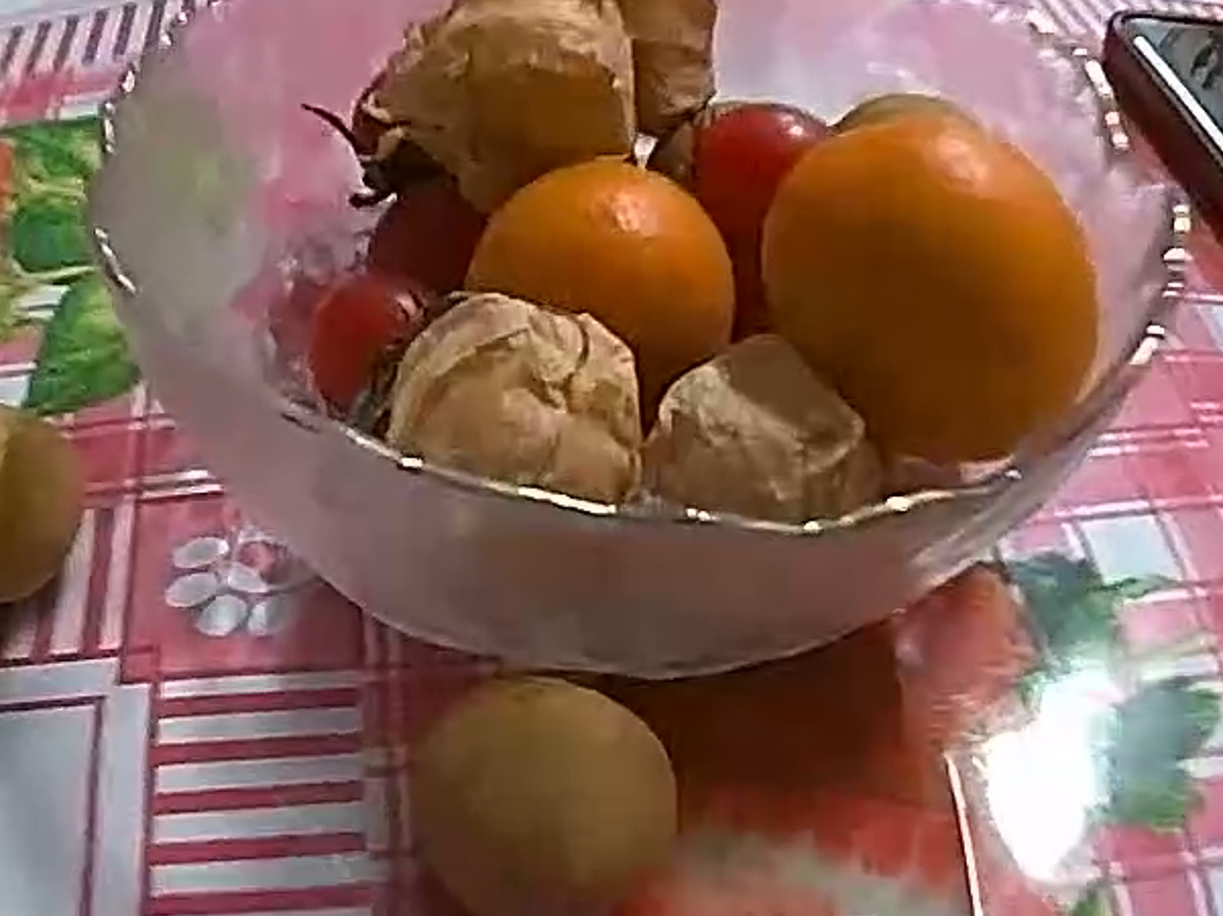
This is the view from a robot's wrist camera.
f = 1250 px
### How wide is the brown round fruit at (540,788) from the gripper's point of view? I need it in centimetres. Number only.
2.5

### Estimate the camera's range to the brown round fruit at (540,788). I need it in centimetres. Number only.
11.5

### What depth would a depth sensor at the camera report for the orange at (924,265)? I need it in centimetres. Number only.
10.8

